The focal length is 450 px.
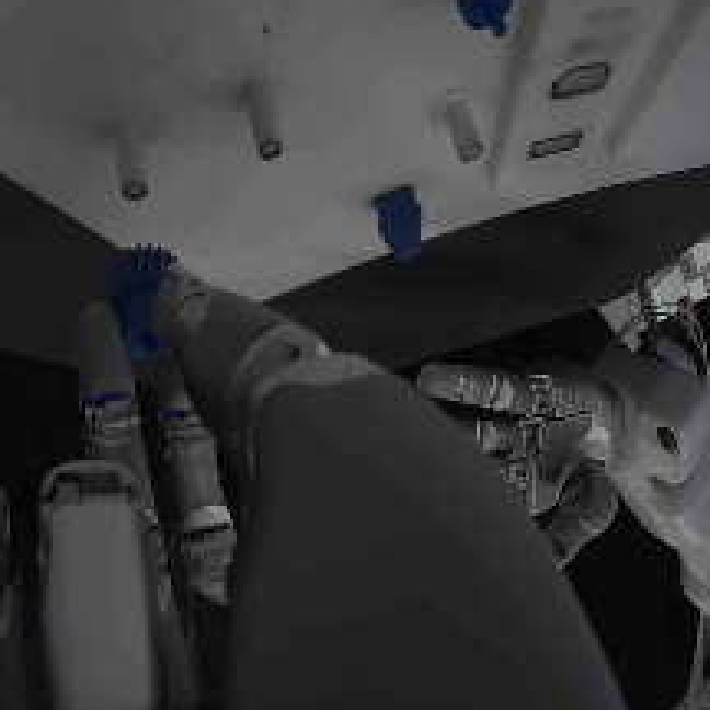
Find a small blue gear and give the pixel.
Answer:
(142, 287)

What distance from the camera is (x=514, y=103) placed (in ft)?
0.51

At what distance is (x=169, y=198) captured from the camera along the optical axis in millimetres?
152

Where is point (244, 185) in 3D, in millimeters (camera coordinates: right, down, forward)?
(-41, -53, 164)

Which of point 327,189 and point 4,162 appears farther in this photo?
point 327,189

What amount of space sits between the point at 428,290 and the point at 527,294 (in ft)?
0.51

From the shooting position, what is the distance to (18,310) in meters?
0.17

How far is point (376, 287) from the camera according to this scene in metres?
0.33

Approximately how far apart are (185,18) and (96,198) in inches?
2.59

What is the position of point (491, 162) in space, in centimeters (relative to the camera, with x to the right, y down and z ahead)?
(6.4, -7.2, 19.8)

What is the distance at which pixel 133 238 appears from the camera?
162mm

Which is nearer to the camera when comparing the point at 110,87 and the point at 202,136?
the point at 110,87

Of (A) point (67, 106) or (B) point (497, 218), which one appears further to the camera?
(B) point (497, 218)

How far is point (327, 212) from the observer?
0.20m

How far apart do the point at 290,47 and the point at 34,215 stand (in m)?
0.10

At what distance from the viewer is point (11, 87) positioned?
82mm

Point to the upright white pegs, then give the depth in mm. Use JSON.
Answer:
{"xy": [261, 123], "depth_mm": 120}

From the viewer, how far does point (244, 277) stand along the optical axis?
235 millimetres
